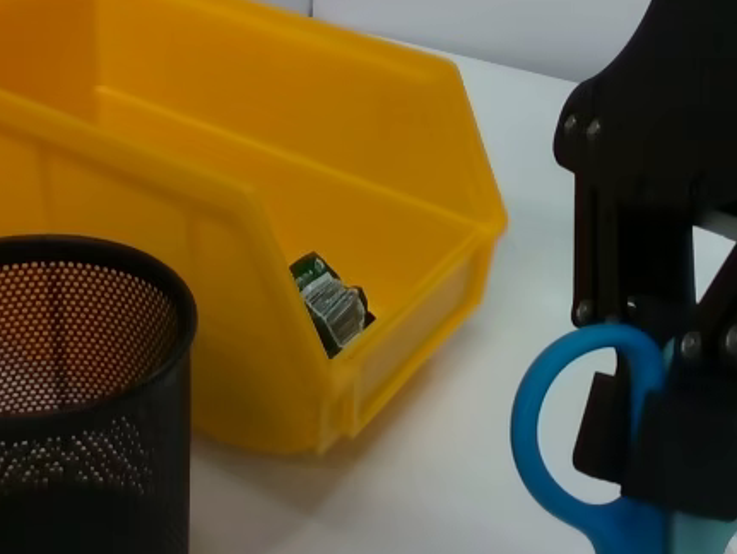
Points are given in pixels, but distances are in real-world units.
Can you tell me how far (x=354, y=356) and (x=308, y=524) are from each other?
64 mm

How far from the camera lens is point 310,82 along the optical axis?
0.439 m

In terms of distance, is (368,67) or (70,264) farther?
(368,67)

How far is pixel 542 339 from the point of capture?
0.472m

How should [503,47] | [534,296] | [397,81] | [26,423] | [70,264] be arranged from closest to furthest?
[26,423] < [70,264] < [397,81] < [534,296] < [503,47]

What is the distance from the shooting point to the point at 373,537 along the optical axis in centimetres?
36.0

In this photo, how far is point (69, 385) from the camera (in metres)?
0.331

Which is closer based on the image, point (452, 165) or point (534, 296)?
point (452, 165)

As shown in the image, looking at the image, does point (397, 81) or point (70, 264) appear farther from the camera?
point (397, 81)

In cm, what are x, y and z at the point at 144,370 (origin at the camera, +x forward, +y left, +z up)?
(31.5, 6.7, -2.8)

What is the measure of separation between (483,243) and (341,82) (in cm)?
8.9

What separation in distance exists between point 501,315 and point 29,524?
26.8cm

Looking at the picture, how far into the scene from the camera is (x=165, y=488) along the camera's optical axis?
288 mm

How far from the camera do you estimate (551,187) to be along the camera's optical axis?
0.599m

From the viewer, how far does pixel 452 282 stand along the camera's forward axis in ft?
1.340

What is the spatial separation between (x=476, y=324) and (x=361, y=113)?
11.2cm

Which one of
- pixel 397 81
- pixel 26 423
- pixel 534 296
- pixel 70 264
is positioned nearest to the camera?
pixel 26 423

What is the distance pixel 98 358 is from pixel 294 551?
93 mm

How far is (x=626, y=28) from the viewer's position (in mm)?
717

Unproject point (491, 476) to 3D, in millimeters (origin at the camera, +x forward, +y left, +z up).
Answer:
(392, -46, -75)

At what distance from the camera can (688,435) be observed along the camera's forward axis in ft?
0.605

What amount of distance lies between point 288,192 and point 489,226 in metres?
0.097

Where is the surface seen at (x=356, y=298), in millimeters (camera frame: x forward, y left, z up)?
(384, 4, -8)
